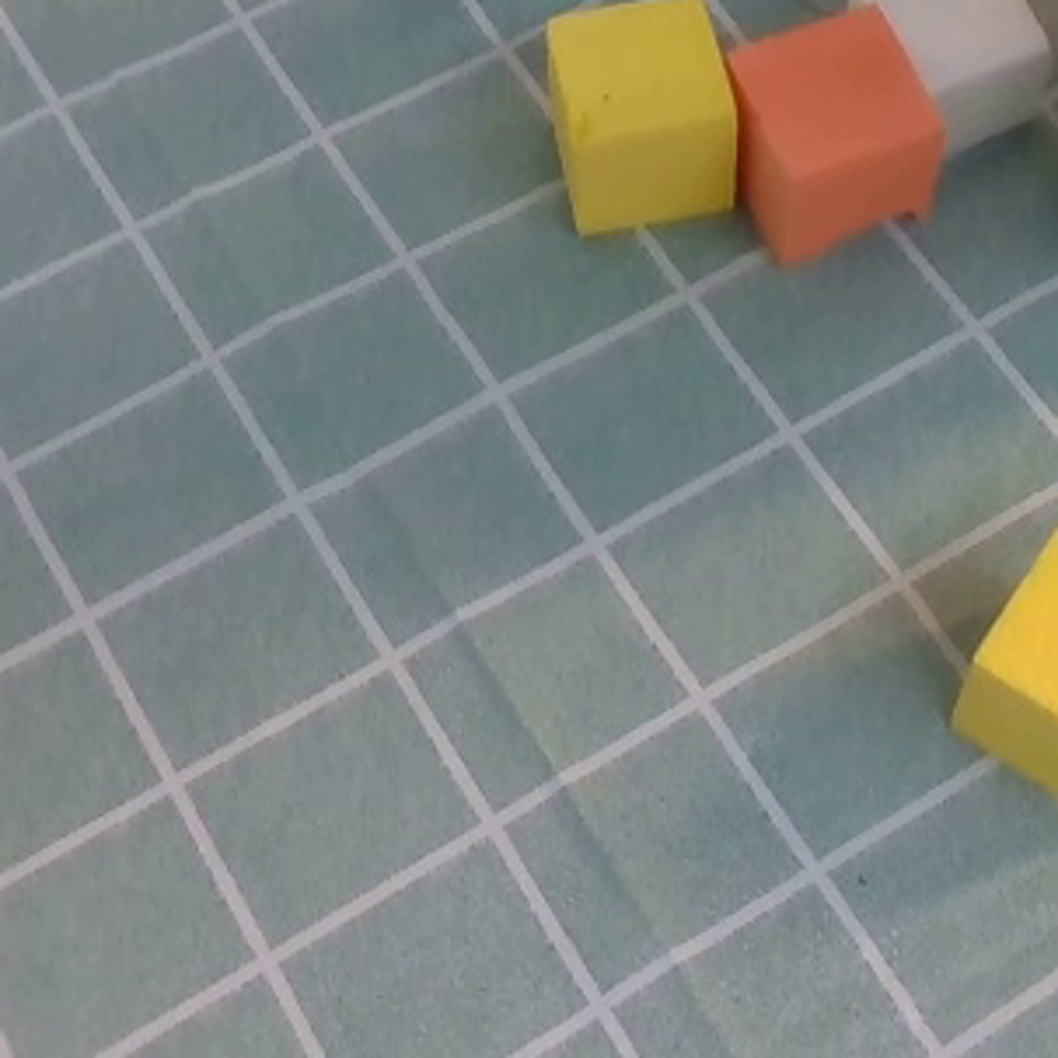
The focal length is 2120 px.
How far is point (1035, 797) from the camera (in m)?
0.40
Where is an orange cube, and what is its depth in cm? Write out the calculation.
Position in the image: (839, 113)
Edges: (801, 30), (868, 229)
Size in pixels = sqrt((868 - 801)^2 + (229 - 30)^2) = 210 px
Actual size: about 4.5 cm
Depth = focal length * actual size / size in pixels = 2120 * 4.5 / 210 = 45.4 cm
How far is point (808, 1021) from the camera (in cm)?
38.5
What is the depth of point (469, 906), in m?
0.40
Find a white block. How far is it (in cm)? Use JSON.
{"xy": [954, 8], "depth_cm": 45.8}
